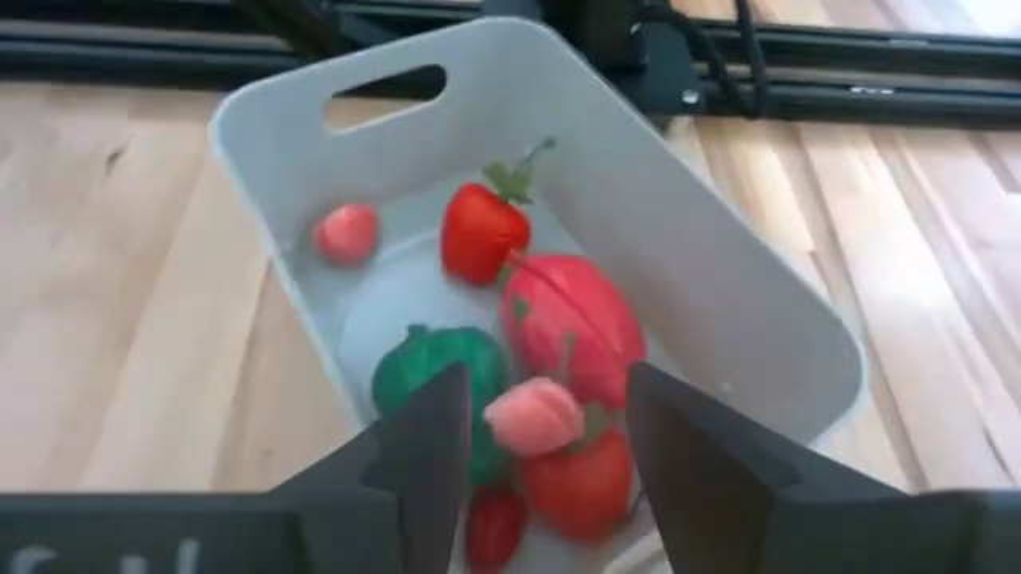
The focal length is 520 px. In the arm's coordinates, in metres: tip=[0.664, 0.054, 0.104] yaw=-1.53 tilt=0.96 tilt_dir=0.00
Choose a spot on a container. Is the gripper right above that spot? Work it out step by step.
Container: pixel (742, 327)
Going straight down, the gripper lands at: (529, 460)
Offset right in the picture: about 0.077 m
Offset up in the picture: about 0.046 m
Picture right, in the arm's axes = (cos(yaw), sin(yaw)) = (cos(-1.53), sin(-1.53)) = (0.041, -0.999)
Picture up, in the arm's axes = (-sin(yaw), cos(yaw)) = (0.999, 0.041)
Move = offset right * picture right + offset up * picture up = 0.077 * (0.041, -0.999) + 0.046 * (0.999, 0.041) = (0.049, -0.075) m
New position = tip + move = (0.664, 0.054) + (0.049, -0.075) = (0.713, -0.021) m
Length of the move = sqrt(0.049^2 + (-0.075)^2) = 0.090 m
Lined up (within 0.02 m)? 0.090 >= 0.02, so no
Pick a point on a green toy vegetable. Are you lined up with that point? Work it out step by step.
Green toy vegetable: pixel (431, 349)
Going straight down, the gripper lands at: (529, 460)
Offset right in the picture: about -0.032 m
Offset up in the picture: about 0.034 m
Picture right, in the arm's axes = (cos(yaw), sin(yaw)) = (cos(-1.53), sin(-1.53)) = (0.041, -0.999)
Picture up, in the arm's axes = (-sin(yaw), cos(yaw)) = (0.999, 0.041)
Move = offset right * picture right + offset up * picture up = -0.032 * (0.041, -0.999) + 0.034 * (0.999, 0.041) = (0.033, 0.033) m
New position = tip + move = (0.664, 0.054) + (0.033, 0.033) = (0.697, 0.087) m
Length of the move = sqrt(0.033^2 + 0.033^2) = 0.047 m
Lined up (within 0.02 m)? 0.047 >= 0.02, so no
